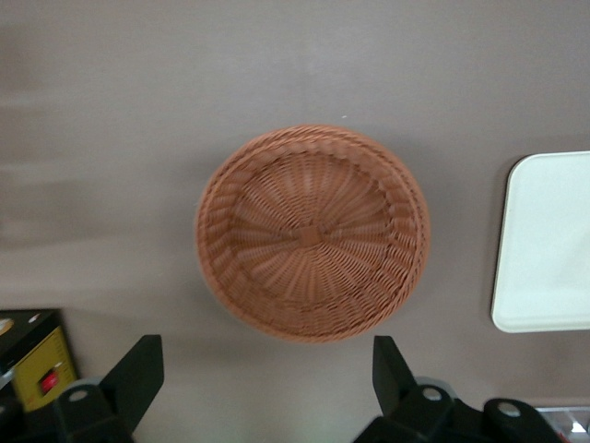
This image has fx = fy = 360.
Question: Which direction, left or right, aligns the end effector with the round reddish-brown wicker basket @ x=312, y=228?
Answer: Right

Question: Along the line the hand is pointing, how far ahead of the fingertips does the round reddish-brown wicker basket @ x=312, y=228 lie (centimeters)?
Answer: ~32.7 centimeters

